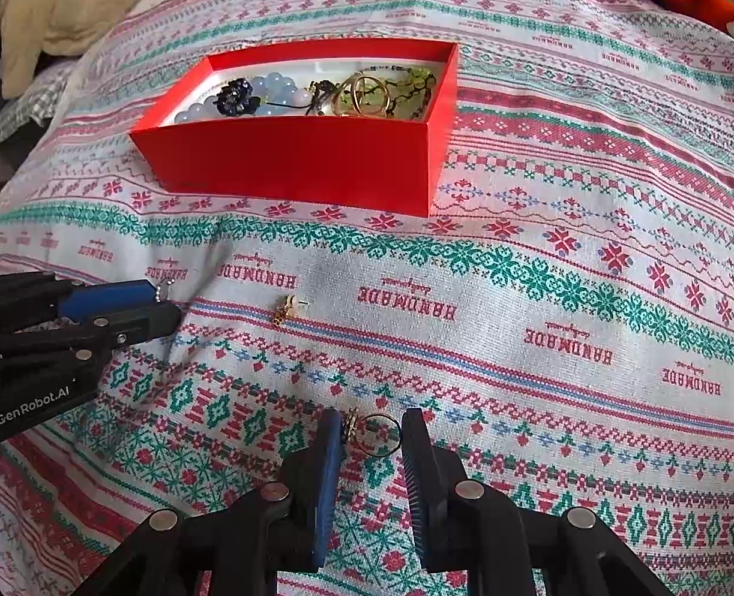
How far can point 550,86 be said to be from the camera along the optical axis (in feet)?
0.74

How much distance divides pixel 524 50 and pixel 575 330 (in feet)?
0.91

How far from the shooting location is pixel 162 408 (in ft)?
0.45

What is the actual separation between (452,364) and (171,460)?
0.410ft

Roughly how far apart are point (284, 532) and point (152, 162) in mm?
229

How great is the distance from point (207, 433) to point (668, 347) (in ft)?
0.69

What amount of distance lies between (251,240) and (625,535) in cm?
21.0

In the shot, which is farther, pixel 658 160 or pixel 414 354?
pixel 658 160

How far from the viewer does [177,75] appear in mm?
291

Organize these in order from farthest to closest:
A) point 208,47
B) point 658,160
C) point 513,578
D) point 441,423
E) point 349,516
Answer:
point 208,47
point 658,160
point 441,423
point 349,516
point 513,578

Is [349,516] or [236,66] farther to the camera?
[236,66]

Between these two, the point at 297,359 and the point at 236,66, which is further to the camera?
the point at 236,66

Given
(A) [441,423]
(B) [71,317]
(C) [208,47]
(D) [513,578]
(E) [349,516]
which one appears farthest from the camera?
(C) [208,47]

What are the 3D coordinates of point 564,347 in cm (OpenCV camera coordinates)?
(8.2, 1.9, 13.6)

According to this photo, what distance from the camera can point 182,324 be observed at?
16.6cm

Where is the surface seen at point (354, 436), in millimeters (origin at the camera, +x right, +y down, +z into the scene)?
(-5, 51, 131)

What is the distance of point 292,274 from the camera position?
16.7 centimetres

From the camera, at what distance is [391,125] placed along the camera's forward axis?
138mm

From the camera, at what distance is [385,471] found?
12.2cm

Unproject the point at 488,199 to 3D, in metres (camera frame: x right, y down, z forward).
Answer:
(0.064, -0.053, 0.184)

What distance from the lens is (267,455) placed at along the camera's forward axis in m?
0.13

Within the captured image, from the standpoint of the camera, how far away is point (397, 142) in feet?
0.48

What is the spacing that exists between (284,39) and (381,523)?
384 mm
